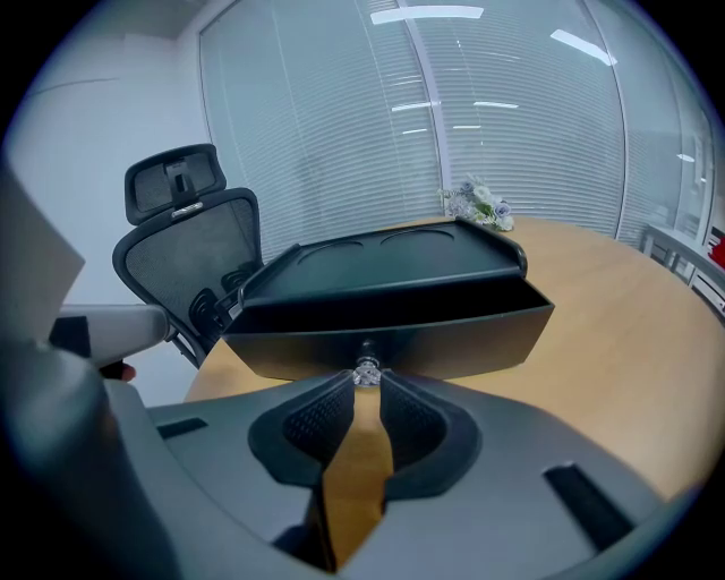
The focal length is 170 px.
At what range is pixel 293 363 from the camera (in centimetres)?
12.8

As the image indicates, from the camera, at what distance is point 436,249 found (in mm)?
146

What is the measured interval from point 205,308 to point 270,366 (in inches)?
22.89

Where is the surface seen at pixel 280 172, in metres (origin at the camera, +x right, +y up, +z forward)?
(-0.380, 0.526, 0.641)

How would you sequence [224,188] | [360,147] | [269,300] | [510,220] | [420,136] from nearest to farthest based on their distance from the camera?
[269,300], [510,220], [224,188], [420,136], [360,147]

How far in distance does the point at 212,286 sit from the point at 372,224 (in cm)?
65.9

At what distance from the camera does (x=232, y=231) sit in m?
0.48

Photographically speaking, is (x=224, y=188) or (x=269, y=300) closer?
(x=269, y=300)

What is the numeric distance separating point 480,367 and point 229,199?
696mm

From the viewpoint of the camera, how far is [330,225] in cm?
74.5

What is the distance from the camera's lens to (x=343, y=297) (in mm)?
121

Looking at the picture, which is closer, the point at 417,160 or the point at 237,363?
the point at 237,363

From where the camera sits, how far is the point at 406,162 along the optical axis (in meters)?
0.55

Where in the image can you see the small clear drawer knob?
[365,373]

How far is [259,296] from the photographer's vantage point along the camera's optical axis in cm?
13.7

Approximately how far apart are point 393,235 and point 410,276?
0.11 metres

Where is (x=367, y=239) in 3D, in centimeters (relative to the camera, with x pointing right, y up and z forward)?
(0.4, 6.2, 21.0)

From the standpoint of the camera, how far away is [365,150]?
54.6 cm
